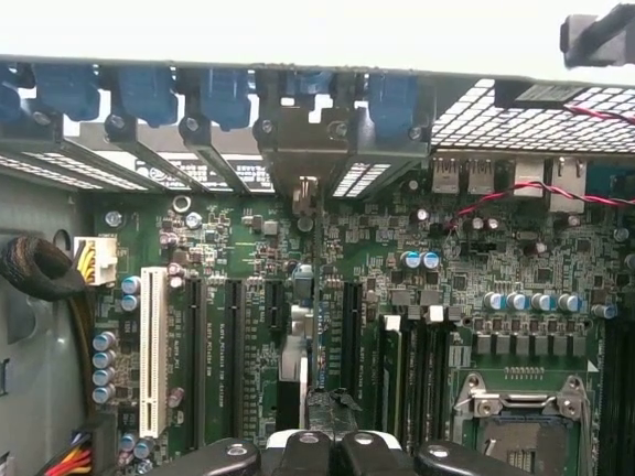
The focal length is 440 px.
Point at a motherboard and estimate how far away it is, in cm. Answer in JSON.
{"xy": [454, 316], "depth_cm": 21.2}
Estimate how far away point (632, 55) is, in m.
0.08
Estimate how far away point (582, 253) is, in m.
0.23
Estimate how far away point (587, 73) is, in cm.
8.1
